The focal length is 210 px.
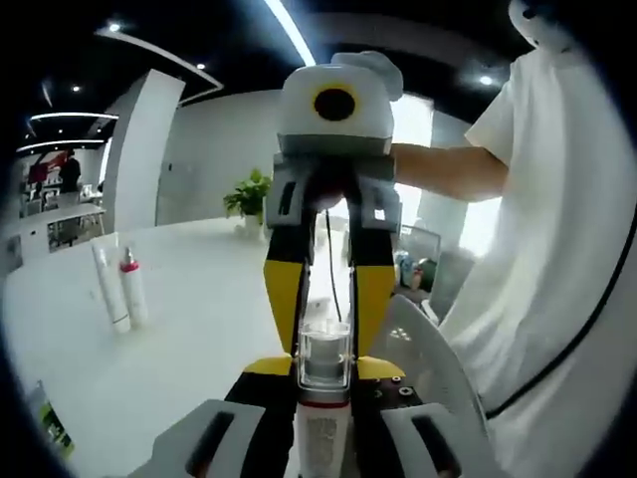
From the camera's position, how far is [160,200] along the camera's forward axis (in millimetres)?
2577

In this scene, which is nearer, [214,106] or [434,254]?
[434,254]

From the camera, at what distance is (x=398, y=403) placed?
2.45 inches

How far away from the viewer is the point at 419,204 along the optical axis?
2136mm

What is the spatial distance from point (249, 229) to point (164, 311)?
749 mm

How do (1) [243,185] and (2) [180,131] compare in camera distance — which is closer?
(1) [243,185]

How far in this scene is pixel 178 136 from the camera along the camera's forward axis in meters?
2.330

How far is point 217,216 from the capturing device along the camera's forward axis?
8.386 feet

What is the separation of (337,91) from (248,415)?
0.492ft

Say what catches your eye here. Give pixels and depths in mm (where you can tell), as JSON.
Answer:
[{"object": "bottle", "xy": [323, 438], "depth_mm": 89}, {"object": "white bench", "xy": [168, 339], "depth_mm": 291}, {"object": "potted plant", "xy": [251, 196], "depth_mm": 1022}, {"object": "white shirt", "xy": [557, 249]}, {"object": "white tube", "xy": [107, 289]}, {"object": "clear cap", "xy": [324, 351]}]

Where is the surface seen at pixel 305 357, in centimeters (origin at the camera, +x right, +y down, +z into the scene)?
(-1.0, 4.7, 9.6)

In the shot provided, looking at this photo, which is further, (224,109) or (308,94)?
(224,109)

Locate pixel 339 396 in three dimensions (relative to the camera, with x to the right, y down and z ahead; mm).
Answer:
(7, 68, 90)

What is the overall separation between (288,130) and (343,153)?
4.1 cm

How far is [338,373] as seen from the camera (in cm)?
9.4

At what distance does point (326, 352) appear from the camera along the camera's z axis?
0.311 feet

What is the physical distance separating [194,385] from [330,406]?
0.867 feet

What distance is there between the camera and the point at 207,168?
7.919 feet
